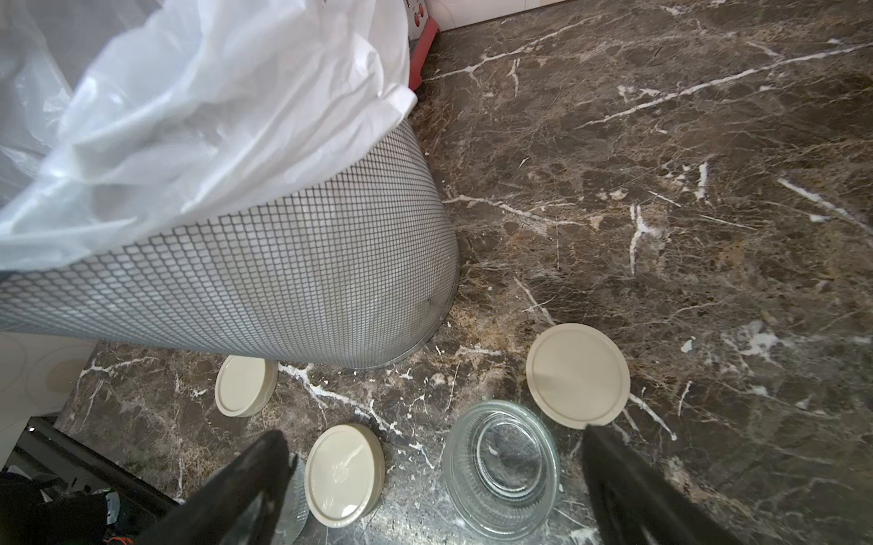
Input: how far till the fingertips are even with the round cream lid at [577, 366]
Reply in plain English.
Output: 13.4 cm ahead.
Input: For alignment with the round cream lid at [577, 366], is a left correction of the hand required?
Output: No.
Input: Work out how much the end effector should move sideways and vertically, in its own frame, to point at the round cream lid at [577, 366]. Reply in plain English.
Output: It's 11.8 cm to the right and 9.3 cm down in the gripper's frame.
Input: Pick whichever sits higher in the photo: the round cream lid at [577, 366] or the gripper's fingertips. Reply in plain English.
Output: In the photo, the round cream lid at [577, 366] appears higher than the gripper's fingertips.
